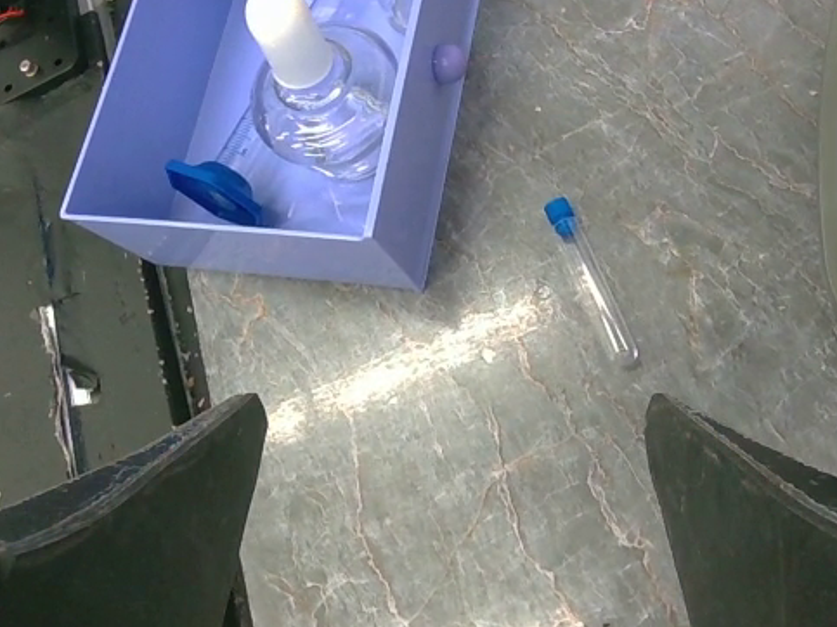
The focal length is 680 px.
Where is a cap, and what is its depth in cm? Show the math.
Position in the image: (281, 23)
Opposite edges: (262, 47), (313, 20)
Size in pixels = √((313 − 262)² + (47 − 20)²) = 58 px
Actual size ≈ 2.5 cm
Depth = focal length × actual size / size in pixels = 680 × 2.5 / 58 = 29.3 cm
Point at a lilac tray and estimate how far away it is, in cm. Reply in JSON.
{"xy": [189, 58], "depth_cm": 39.8}
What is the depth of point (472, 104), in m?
0.37
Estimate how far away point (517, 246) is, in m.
0.34
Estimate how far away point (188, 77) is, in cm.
39.9
